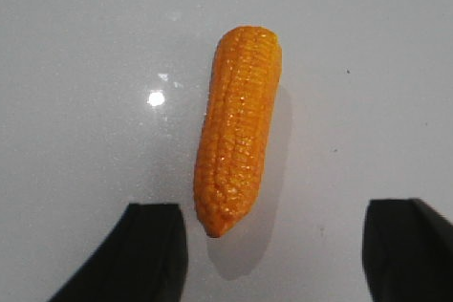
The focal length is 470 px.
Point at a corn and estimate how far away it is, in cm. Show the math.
Pixel: (246, 70)
Edges: (216, 236), (253, 27)
Span in the image = √((253 − 216)² + (236 − 27)²) = 212 px
Physical span ≈ 13.0 cm
Depth = focal length × physical span ÷ span in the image = 470 × 13.0 ÷ 212 = 28.8 cm
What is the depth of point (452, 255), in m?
0.085
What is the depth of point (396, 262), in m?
0.090
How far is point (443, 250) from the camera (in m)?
0.088
